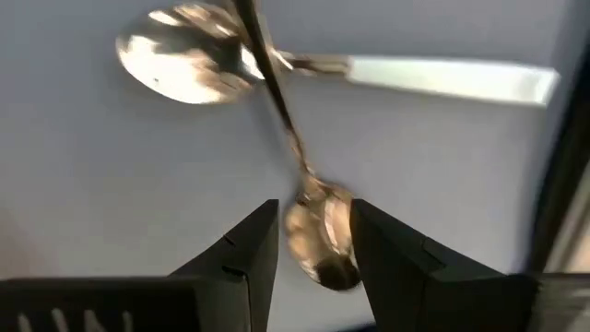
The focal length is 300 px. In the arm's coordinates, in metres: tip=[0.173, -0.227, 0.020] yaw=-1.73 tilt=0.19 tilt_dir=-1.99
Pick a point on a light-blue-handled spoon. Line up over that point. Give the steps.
Light-blue-handled spoon: pixel (439, 77)
Going straight down, the gripper lands at: (309, 187)
Offset right in the picture ≈ 0.049 m
Offset up in the picture ≈ 0.046 m
Picture right, in the arm's axes = (cos(yaw), sin(yaw)) = (cos(-1.73), sin(-1.73)) = (-0.159, -0.987)
Picture up, in the arm's axes = (-sin(yaw), cos(yaw)) = (0.987, -0.159)
Move = offset right · picture right + offset up · picture up = 0.049 · (-0.159, -0.987) + 0.046 · (0.987, -0.159) = (0.038, -0.056) m
New position = tip + move = (0.173, -0.227) + (0.038, -0.056) = (0.211, -0.283) m
Length of the move = √(0.038² + (-0.056)²) = 0.068 m
Lined up before moving (within 0.02 m)? 0.068 ≥ 0.02, so no
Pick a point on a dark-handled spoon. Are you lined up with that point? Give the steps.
Dark-handled spoon: pixel (317, 242)
Going straight down, the gripper lands at: (309, 187)
Offset right in the picture ≈ 0.003 m
Offset up in the picture ≈ -0.026 m
Picture right, in the arm's axes = (cos(yaw), sin(yaw)) = (cos(-1.73), sin(-1.73)) = (-0.159, -0.987)
Picture up, in the arm's axes = (-sin(yaw), cos(yaw)) = (0.987, -0.159)
Move = offset right · picture right + offset up · picture up = 0.003 · (-0.159, -0.987) + (-0.026) · (0.987, -0.159) = (-0.026, 0.001) m
New position = tip + move = (0.173, -0.227) + (-0.026, 0.001) = (0.147, -0.226) m
Length of the move = √((-0.026)² + 0.001²) = 0.026 m
Lined up (within 0.02 m)? 0.026 ≥ 0.02, so no
